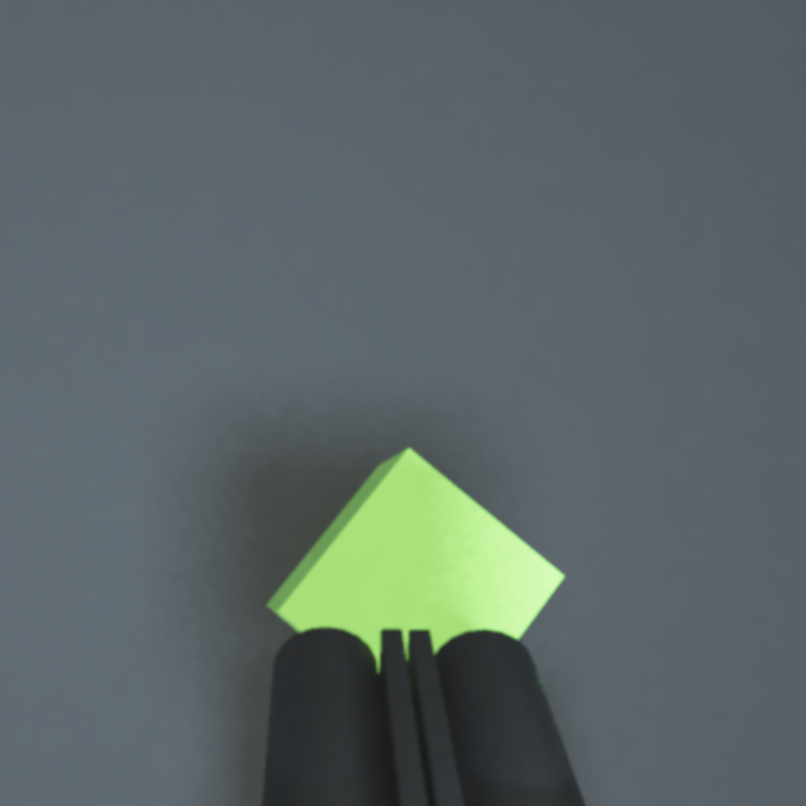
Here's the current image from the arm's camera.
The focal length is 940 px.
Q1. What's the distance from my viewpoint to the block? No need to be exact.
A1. Roughly 6 in.

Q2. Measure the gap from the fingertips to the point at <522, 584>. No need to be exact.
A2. Roughly 2 in.

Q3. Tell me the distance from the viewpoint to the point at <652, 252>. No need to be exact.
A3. Roughly 7 in.

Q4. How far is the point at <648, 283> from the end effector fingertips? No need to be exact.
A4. Roughly 5 in.

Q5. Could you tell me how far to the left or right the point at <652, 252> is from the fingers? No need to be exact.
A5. Right 2 in.

